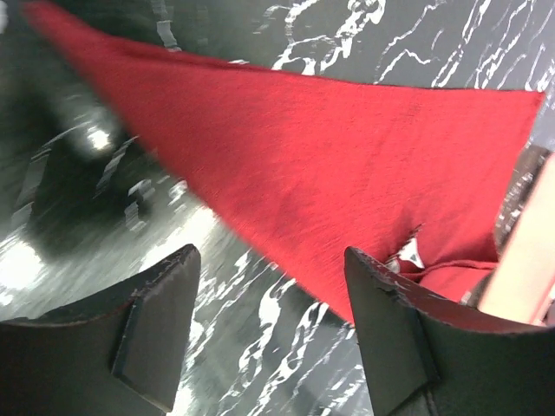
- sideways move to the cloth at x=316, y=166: Right 25 mm
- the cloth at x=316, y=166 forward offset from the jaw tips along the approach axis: 77 mm
